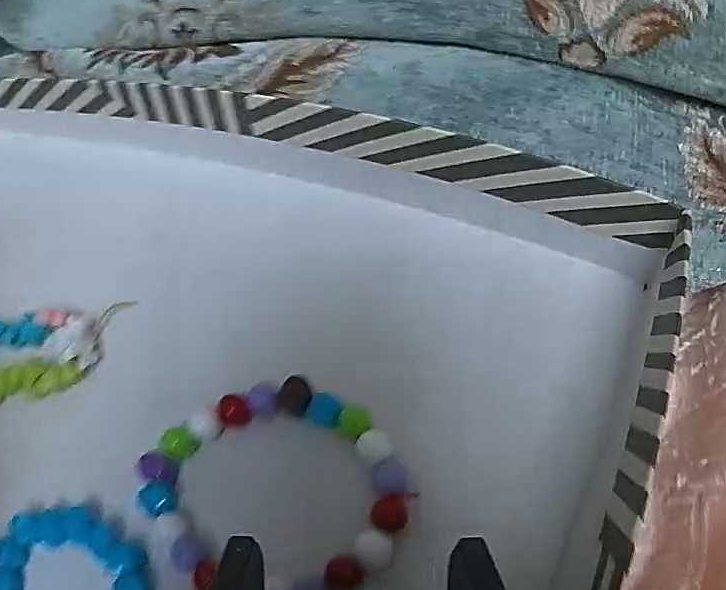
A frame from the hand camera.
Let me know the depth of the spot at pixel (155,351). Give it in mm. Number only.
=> 188
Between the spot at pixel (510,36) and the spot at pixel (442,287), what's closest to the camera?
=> spot at pixel (442,287)
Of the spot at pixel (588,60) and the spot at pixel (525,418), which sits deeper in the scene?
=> spot at pixel (588,60)
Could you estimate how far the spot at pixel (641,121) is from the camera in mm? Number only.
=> 219
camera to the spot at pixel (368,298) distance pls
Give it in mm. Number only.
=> 191
